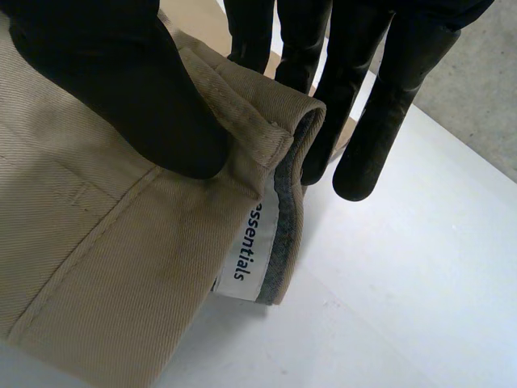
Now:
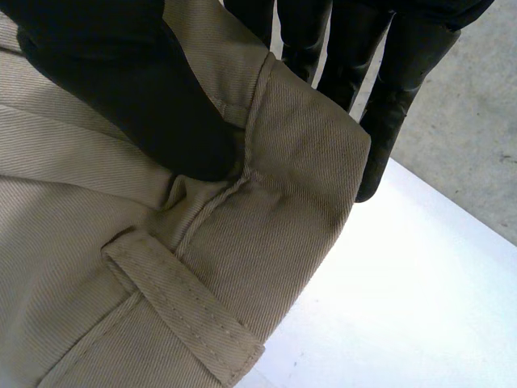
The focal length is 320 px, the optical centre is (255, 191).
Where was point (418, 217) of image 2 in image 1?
[425, 150]
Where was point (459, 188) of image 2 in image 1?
[474, 131]
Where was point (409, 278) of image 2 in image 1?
[403, 192]
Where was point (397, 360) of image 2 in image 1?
[379, 243]
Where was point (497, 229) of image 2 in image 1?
[508, 173]
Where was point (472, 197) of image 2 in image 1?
[486, 141]
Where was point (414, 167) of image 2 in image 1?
[431, 110]
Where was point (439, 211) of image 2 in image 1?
[449, 150]
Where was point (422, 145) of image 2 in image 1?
[441, 87]
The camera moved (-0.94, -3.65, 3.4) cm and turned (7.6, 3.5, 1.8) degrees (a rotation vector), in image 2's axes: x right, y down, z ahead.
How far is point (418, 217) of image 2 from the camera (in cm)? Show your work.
In image 1: (425, 150)
Lens distortion: small
Without the rotation = (425, 150) rotated by (-7.6, -3.5, -1.8) degrees = (399, 188)
Disparity in y = 188 − 217 = -29 px
Pixels from centre = 188 − 191 = -3 px
Depth = (focal length × move down − pixels from centre × move ahead) ÷ disparity = (320 × (-3.65) − (-3) × 3.4) ÷ (-29) = (-1168 − (-10.2)) ÷ (-29) = -1157.8 ÷ (-29) = 39.9 cm
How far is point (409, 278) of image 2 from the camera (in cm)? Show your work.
In image 1: (403, 192)
Lens distortion: small
Without the rotation = (403, 192) rotated by (-7.6, -3.5, -1.8) degrees = (382, 230)
Disparity in y = 230 − 278 = -48 px
Pixels from centre = 230 − 191 = 39 px
Depth = (focal length × move down − pixels from centre × move ahead) ÷ disparity = (320 × (-3.65) − 39 × 3.4) ÷ (-48) = (-1168 − 132.6) ÷ (-48) = -1300.6 ÷ (-48) = 27.1 cm
